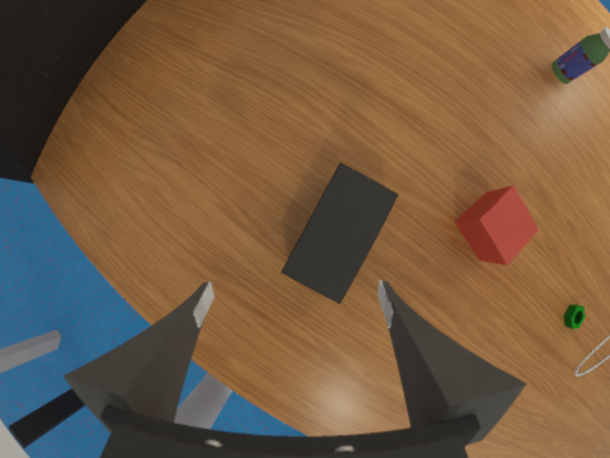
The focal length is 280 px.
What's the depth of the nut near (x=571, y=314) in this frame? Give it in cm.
about 25 cm
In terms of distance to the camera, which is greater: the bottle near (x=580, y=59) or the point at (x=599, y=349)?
the point at (x=599, y=349)
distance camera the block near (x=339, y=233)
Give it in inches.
about 9 in
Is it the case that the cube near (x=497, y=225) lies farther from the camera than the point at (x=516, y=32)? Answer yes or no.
no
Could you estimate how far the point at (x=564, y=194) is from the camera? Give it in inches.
about 10 in
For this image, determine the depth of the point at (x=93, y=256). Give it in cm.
about 31 cm
